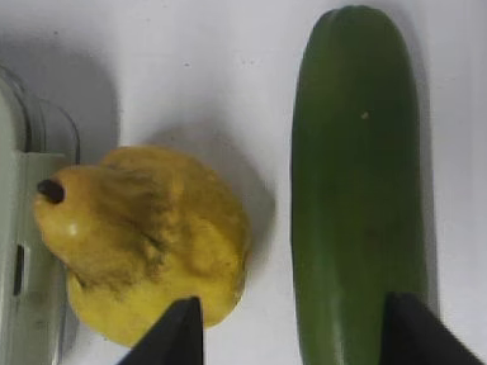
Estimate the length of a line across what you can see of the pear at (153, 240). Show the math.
Real size ≈ 6.6 cm
Edge pixels: (68, 271), (245, 209)
Apparent size = √((245 − 68)² + (271 − 209)²) = 188 px
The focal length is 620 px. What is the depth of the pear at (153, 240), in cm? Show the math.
Depth = focal length × real size ÷ apparent size = 620 × 6.6 ÷ 188 = 21.8 cm
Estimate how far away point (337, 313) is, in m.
0.202
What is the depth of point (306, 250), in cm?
20.8
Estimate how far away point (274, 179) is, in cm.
25.3
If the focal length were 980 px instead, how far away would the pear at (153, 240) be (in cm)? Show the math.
Depth = focal length × real size ÷ apparent size = 980 × 6.6 ÷ 188 = 34.4 cm
